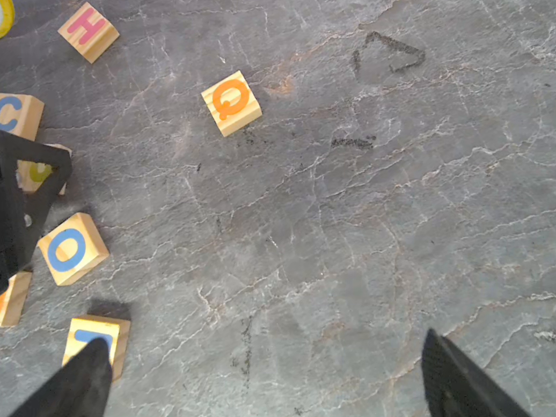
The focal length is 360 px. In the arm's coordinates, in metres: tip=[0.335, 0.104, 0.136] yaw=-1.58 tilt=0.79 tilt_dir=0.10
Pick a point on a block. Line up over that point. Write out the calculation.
Block: at (74, 251)
Going straight down, the gripper lands at: (288, 319)
Gap right in the picture ≈ -0.129 m
Gap up in the picture ≈ 0.034 m
Picture right, in the arm's axes = (cos(yaw), sin(yaw)) = (cos(-1.58), sin(-1.58)) = (-0.009, -1.000)
Picture up, in the arm's axes = (-sin(yaw), cos(yaw)) = (1.000, -0.009)
Move = gap right · picture right + gap up · picture up = -0.129 · (-0.009, -1.000) + 0.034 · (1.000, -0.009) = (0.035, 0.129) m
New position = tip + move = (0.335, 0.104) + (0.035, 0.129) = (0.370, 0.233) m
Distance to move = √(0.035² + 0.129²) = 0.134 m
Lined up before moving (within 0.02 m)? 0.134 ≥ 0.02, so no
